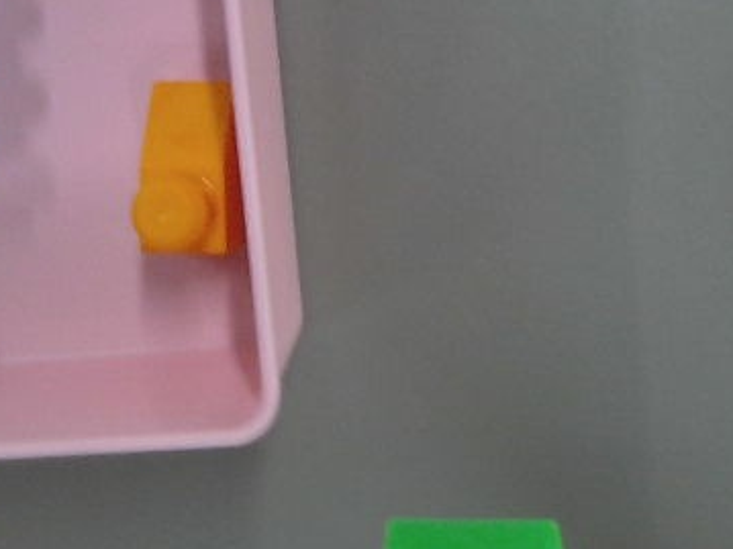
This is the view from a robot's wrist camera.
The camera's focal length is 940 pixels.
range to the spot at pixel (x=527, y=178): 36.3cm
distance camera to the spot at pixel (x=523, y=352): 37.1cm
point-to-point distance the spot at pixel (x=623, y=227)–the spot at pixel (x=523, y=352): 6.2cm
